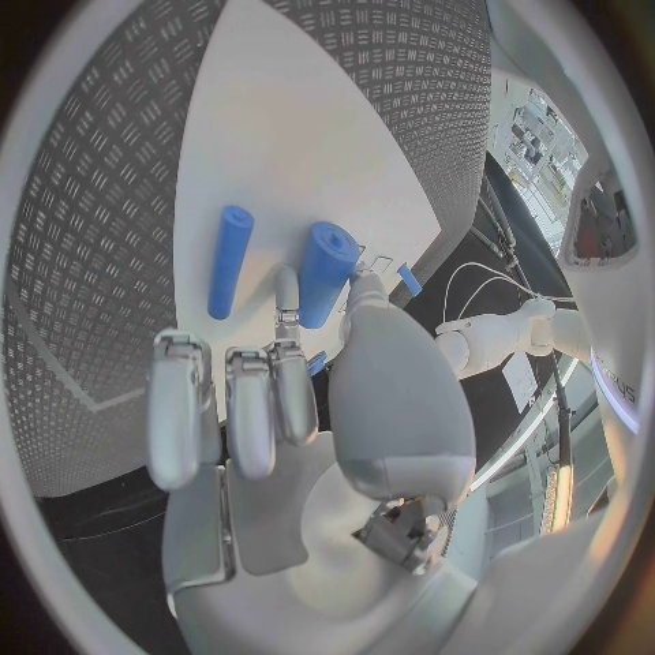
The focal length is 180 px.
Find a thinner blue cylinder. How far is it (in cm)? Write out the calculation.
Location: (228, 258)
Edges: (217, 318), (239, 208)
Span in pixels = √((239 - 217)² + (318 - 208)²) = 112 px
True span ≈ 4.8 cm
Distance = focal length × true span / span in pixels = 180 × 4.8 / 112 = 7.7 cm
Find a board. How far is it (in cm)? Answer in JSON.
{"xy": [272, 124], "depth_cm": 5.4}
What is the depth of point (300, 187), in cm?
8.4
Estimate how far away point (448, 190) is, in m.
0.19
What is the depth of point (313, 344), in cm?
28.8
